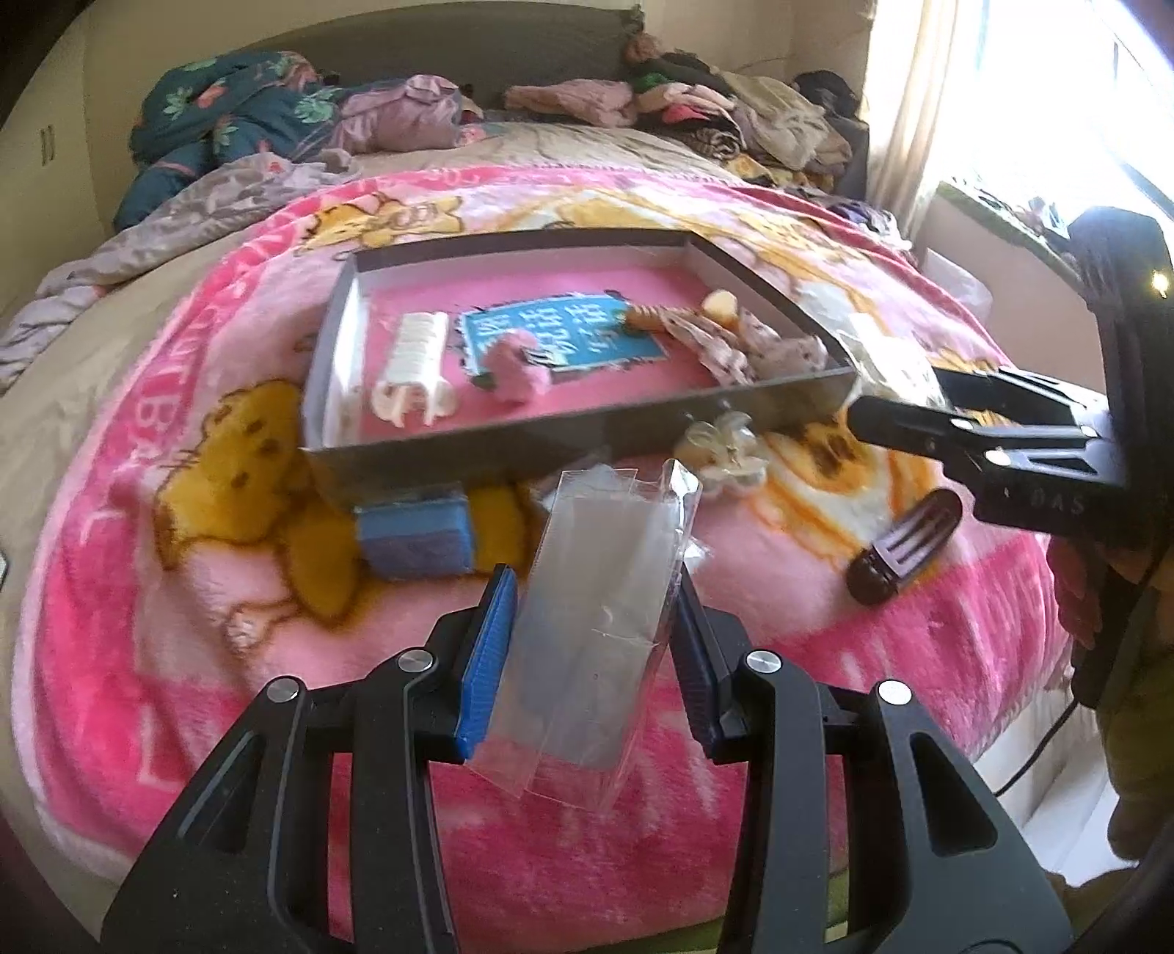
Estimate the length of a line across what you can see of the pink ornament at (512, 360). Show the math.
Actual span ~ 3.6 cm
Opposite edges: (502, 334), (529, 400)
Span in the image = sqrt((529 - 502)**2 + (400 - 334)**2) = 71 px
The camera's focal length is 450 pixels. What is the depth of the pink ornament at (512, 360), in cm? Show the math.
Distance = focal length * actual span / span in the image = 450 * 3.6 / 71 = 22.8 cm
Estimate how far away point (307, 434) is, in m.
0.16
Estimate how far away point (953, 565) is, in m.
0.20
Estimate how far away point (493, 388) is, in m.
0.22
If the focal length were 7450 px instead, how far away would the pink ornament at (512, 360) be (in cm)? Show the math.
Distance = focal length * actual span / span in the image = 7450 * 3.6 / 71 = 377.7 cm
